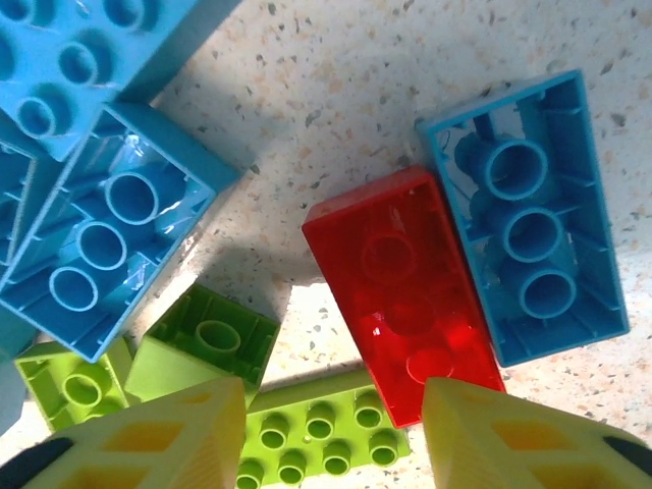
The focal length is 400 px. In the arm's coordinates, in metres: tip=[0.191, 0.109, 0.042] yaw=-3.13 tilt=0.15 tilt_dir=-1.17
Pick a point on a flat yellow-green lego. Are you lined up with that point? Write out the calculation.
Flat yellow-green lego: at (324, 440)
Going straight down, the gripper lands at: (339, 321)
Error right in the image ≈ -0.004 m
Error up in the image ≈ -0.042 m
Image right, in the arm's axes = (cos(yaw), sin(yaw)) = (cos(-3.13), sin(-3.13)) = (-1.000, -0.012)
Image up, in the arm's axes = (-sin(yaw), cos(yaw)) = (0.012, -1.000)
Move = error right · image right + error up · image up = -0.004 · (-1.000, -0.012) + (-0.042) · (0.012, -1.000) = (0.003, 0.042) m
New position = tip + move = (0.191, 0.109) + (0.003, 0.042) = (0.194, 0.151) m
Distance to move = √(0.003² + 0.042²) = 0.042 m
Lined up (within 0.02 m)? 0.042 ≥ 0.02, so no
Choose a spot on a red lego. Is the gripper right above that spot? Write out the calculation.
Red lego: at (402, 295)
Going straight down, the gripper lands at: (339, 321)
Error right in the image ≈ 0.017 m
Error up in the image ≈ 0.020 m
Image right, in the arm's axes = (cos(yaw), sin(yaw)) = (cos(-3.13), sin(-3.13)) = (-1.000, -0.012)
Image up, in the arm's axes = (-sin(yaw), cos(yaw)) = (0.012, -1.000)
Move = error right · image right + error up · image up = 0.017 · (-1.000, -0.012) + 0.020 · (0.012, -1.000) = (-0.017, -0.020) m
New position = tip + move = (0.191, 0.109) + (-0.017, -0.020) = (0.174, 0.089) m
Distance to move = √((-0.017)² + (-0.020)²) = 0.026 m
Lined up (within 0.02 m)? 0.026 ≥ 0.02, so no
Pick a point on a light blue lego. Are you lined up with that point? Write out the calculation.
Light blue lego: at (530, 218)
Going straight down, the gripper lands at: (339, 321)
Error right in the image ≈ 0.048 m
Error up in the image ≈ 0.038 m
Image right, in the arm's axes = (cos(yaw), sin(yaw)) = (cos(-3.13), sin(-3.13)) = (-1.000, -0.012)
Image up, in the arm's axes = (-sin(yaw), cos(yaw)) = (0.012, -1.000)
Move = error right · image right + error up · image up = 0.048 · (-1.000, -0.012) + 0.038 · (0.012, -1.000) = (-0.048, -0.039) m
New position = tip + move = (0.191, 0.109) + (-0.048, -0.039) = (0.143, 0.070) m
Distance to move = √((-0.048)² + (-0.039)²) = 0.062 m
Lined up (within 0.02 m)? 0.062 ≥ 0.02, so no
